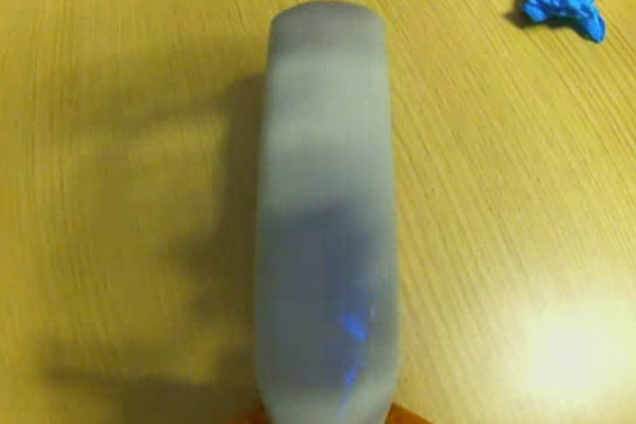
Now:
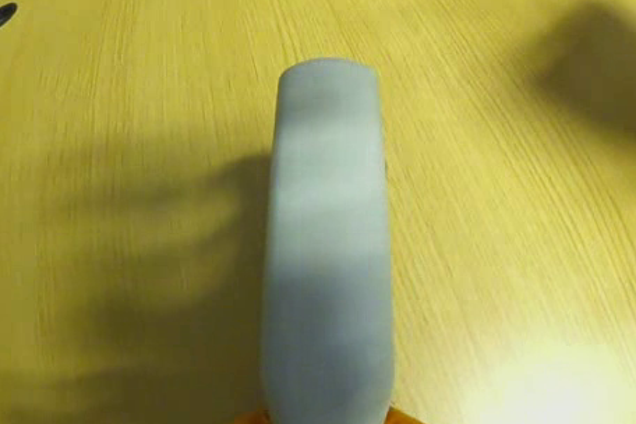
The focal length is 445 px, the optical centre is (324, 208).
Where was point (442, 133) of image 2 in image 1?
[482, 83]
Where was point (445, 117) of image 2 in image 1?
[483, 64]
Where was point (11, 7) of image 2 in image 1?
out of view
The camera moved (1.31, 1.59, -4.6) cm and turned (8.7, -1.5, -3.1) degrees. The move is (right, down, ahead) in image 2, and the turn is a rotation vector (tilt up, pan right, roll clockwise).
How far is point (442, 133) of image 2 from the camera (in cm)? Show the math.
Match in image 1: (482, 83)
Lens distortion: too large to triangulate
Depth by eye ≈ 23.5 cm
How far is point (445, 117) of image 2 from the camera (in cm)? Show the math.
Match in image 1: (483, 64)
Lens distortion: too large to triangulate
Depth by eye ≈ 24.0 cm
